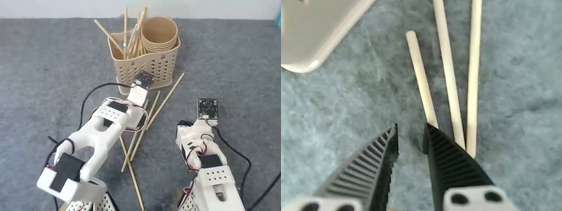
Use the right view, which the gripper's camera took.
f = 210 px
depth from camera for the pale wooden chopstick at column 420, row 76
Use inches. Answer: ~5.3 inches
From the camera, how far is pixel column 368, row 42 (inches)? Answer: ~5.5 inches
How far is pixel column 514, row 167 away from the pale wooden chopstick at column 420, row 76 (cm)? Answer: ~8.7 centimetres
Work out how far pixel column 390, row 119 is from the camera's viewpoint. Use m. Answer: ~0.143 metres
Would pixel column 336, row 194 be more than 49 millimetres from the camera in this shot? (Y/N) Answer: Y
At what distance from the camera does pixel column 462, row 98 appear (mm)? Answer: ~138 millimetres
